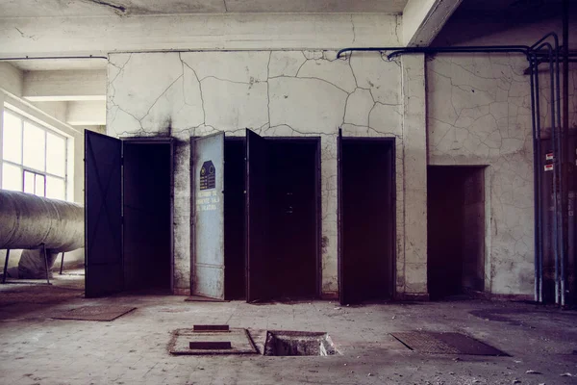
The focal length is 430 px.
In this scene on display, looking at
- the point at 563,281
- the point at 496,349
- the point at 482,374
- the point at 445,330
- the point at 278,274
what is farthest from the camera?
the point at 278,274

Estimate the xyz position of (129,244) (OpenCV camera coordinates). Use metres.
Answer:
(-2.64, 0.87, 7.05)

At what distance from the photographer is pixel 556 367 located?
11.0ft

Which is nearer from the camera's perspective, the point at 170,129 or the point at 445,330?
the point at 445,330

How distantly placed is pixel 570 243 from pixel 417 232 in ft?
7.31

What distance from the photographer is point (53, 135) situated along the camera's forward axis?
37.1 feet

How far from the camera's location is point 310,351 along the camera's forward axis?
13.7ft

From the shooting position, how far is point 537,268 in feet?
20.5

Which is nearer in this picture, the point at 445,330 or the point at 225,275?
the point at 445,330

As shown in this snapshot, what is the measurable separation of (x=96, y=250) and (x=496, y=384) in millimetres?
5580

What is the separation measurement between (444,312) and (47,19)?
24.6 ft

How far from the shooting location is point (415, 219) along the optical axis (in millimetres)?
6574

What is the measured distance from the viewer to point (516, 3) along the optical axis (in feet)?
20.7

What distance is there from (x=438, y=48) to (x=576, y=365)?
489 centimetres

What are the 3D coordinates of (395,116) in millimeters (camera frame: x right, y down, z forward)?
(1695, -1193, 6734)

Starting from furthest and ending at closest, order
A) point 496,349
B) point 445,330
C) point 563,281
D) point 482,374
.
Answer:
1. point 563,281
2. point 445,330
3. point 496,349
4. point 482,374

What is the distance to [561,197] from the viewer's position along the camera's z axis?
588 cm

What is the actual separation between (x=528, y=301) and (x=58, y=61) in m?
9.41

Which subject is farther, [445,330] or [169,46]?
[169,46]

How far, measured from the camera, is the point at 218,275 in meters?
6.23

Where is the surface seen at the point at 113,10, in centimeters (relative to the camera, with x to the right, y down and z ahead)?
(-273, -285, 667)

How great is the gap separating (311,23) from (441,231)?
4248 mm

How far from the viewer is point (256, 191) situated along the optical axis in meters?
6.26
